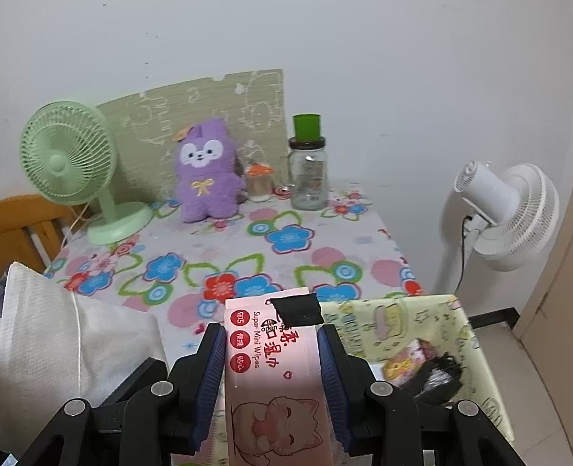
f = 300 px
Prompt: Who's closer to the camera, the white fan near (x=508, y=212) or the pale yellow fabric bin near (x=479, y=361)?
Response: Pretty sure it's the pale yellow fabric bin.

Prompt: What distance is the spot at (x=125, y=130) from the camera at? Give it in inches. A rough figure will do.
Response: Roughly 24 inches.

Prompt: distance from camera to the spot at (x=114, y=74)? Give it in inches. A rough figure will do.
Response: Depth: 21 inches.

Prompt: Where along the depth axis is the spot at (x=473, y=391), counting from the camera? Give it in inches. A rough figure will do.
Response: I'd estimate 7 inches.

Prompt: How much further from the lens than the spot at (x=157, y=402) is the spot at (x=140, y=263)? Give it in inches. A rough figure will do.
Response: Depth difference is 16 inches.

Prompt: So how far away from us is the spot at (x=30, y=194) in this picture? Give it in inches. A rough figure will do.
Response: It's about 25 inches away.

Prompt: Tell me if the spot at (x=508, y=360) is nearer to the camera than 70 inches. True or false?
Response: true

